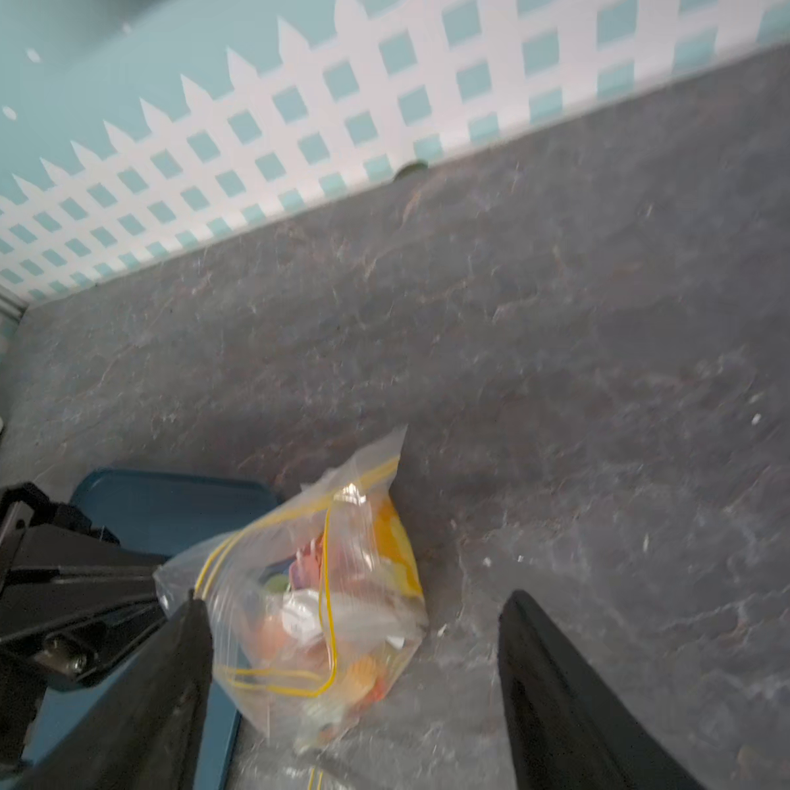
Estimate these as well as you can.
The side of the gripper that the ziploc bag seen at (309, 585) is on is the left.
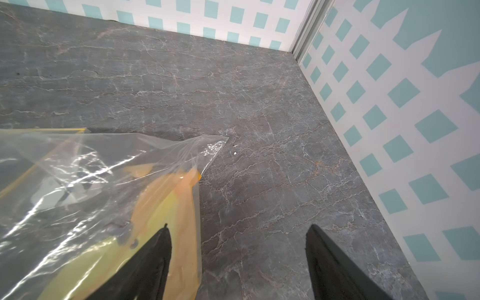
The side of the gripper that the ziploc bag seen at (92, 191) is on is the left.
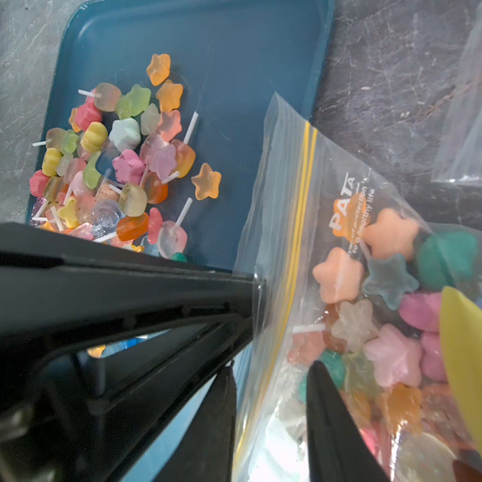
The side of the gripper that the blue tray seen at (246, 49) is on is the left.
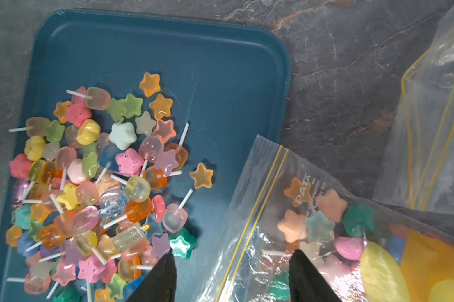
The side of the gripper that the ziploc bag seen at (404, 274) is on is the right.
